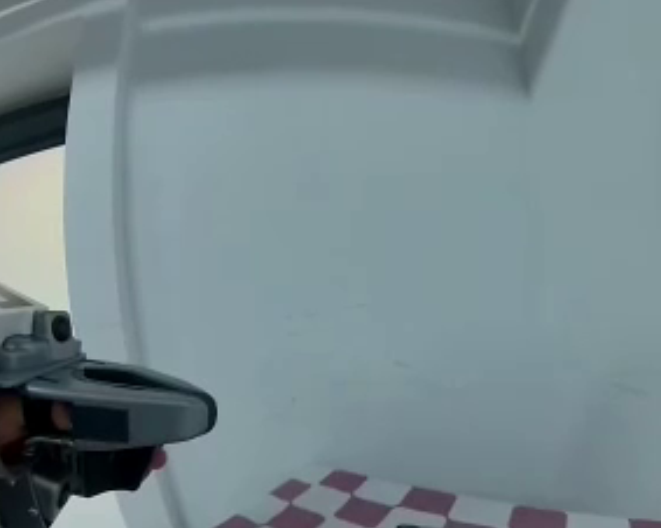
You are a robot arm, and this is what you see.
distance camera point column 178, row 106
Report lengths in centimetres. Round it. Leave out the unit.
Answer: 74
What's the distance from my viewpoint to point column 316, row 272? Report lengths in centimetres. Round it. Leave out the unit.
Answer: 73
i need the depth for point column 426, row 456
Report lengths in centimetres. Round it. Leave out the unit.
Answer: 71
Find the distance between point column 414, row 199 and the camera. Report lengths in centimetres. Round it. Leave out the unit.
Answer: 77
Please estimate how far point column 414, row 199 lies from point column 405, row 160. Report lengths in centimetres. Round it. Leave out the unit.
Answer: 9
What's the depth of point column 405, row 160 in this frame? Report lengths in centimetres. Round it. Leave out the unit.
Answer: 77
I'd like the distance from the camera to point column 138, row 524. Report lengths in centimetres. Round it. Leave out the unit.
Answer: 62
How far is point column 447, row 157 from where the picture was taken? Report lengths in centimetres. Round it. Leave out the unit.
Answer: 78
